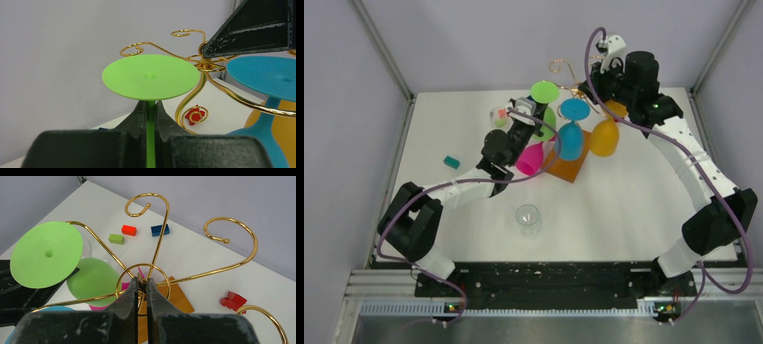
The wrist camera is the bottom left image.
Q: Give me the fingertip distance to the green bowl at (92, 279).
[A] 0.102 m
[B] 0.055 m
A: [A]
